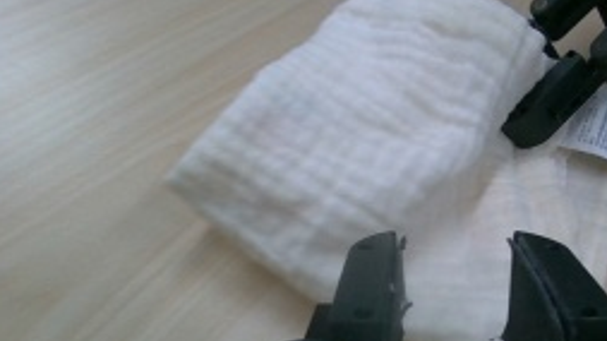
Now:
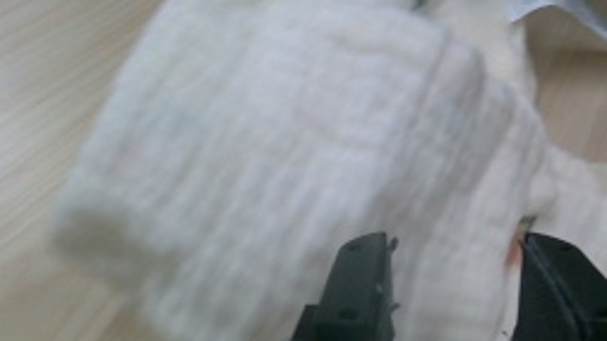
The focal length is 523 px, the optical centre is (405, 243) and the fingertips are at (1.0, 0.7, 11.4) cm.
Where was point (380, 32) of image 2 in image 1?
[476, 20]
